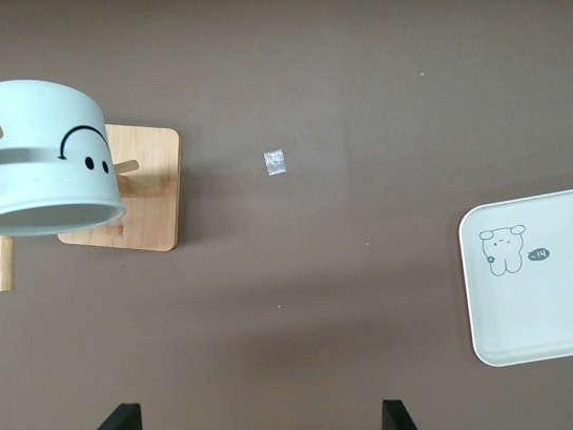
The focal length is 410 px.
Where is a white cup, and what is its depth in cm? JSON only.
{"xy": [47, 173], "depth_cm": 25.6}
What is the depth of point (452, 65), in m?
0.506
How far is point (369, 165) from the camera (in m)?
0.525
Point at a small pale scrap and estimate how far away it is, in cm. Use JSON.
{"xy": [273, 158], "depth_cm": 52.9}
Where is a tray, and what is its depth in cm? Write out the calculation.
Position in the image: (543, 257)
Edge pixels: (537, 197), (562, 355)
Apparent size = √((562 − 537)² + (355 − 197)²) = 160 px
Real size ≈ 21.5 cm
Distance = focal length × real size ÷ apparent size = 410 × 21.5 ÷ 160 = 55.1 cm
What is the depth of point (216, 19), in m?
0.509
